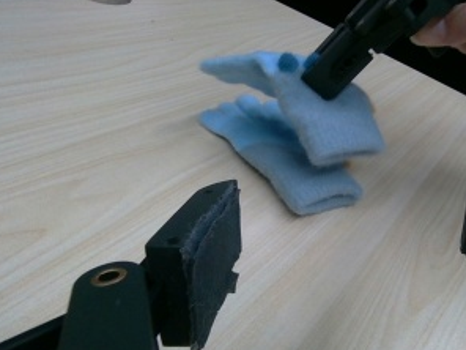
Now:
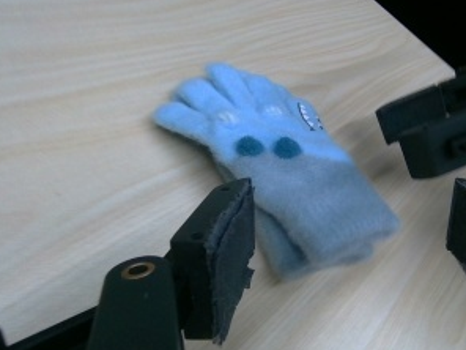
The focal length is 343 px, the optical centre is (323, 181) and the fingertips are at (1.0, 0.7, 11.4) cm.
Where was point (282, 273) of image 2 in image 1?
[296, 208]
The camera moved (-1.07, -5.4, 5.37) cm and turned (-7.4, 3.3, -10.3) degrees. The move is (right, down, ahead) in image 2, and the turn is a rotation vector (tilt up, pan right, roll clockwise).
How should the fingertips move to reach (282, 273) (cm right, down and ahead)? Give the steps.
Same point in image 1: (296, 208)
Lens distortion: small
With the camera's turn undone = (296, 208) rotated by (7.4, -3.3, 10.3) degrees = (276, 157)
Parallax in y = 157 - 273 = -116 px
Pixels from centre = 157 - 181 = -24 px
Depth = (focal length × move down - pixels from centre × move ahead) / parallax = (343 × (-5.4) - (-24) × 5.37) / (-116) = (-1852.2 - (-128.88)) / (-116) = -1723.32 / (-116) = 14.9 cm
Right of the camera = (x - centre x) × depth / focal length = (282 - 323) × 14.9 / 343 = -1.8 cm
Down from the camera = (y - centre y) × depth / focal length = (273 - 181) × 14.9 / 343 = 4.0 cm
Offset = (right, down, depth) - fingertips = (-1.8, 4.0, 14.9) - (1.0, 0.7, 11.4) = (-2.8, 3.3, 3.5) cm
Would the fingertips close on that exact spot? no
